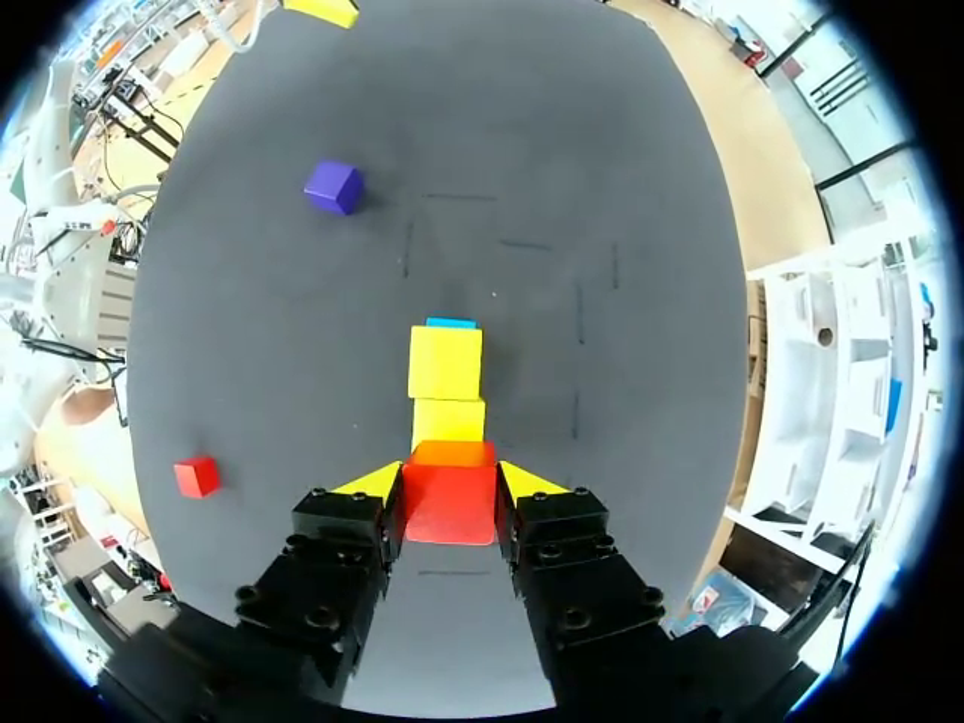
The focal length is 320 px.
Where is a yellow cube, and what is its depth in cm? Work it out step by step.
Position in the image: (443, 354)
Edge pixels: (443, 398), (447, 327)
Size in pixels = sqrt((447 - 443)^2 + (398 - 327)^2) = 71 px
Actual size: about 3.0 cm
Distance from the camera = focal length * actual size / size in pixels = 320 * 3.0 / 71 = 13.5 cm
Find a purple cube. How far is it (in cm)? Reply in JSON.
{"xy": [336, 184], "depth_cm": 19.2}
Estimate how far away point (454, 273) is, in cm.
22.5
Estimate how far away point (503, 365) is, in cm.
22.5
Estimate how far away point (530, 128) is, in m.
0.230
